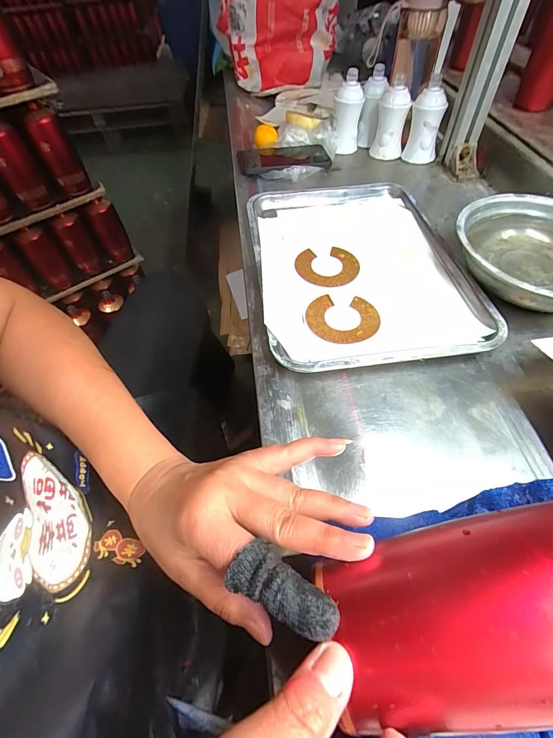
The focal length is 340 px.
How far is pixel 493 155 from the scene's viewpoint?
0.633 meters

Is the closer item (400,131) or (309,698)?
(309,698)

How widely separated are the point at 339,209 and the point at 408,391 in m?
0.332

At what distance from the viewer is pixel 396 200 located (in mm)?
537

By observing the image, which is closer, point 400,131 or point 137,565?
point 137,565

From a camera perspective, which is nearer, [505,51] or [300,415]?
[300,415]

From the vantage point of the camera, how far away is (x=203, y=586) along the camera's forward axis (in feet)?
0.640

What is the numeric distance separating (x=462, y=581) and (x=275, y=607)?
9.0cm

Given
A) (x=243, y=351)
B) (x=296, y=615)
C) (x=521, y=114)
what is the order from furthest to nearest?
(x=243, y=351) → (x=521, y=114) → (x=296, y=615)

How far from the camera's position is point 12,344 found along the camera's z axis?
27.8cm

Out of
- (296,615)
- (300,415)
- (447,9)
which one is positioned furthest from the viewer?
(447,9)

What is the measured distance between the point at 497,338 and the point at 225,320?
0.976m

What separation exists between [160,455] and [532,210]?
552 mm

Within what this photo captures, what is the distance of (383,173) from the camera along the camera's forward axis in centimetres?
65.0

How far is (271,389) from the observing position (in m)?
0.343

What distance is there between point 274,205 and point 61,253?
2.603 ft

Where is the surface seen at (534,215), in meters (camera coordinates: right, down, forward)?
(0.347, -0.207, 0.462)

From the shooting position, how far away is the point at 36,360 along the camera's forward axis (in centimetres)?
27.8

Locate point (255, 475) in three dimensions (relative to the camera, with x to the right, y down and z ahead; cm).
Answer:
(-1.3, 6.9, 22.3)

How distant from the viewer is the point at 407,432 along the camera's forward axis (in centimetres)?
32.2

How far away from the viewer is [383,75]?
24.34 inches

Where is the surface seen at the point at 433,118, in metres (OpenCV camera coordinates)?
(0.266, -0.425, 0.583)

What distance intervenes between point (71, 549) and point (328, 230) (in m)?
0.475
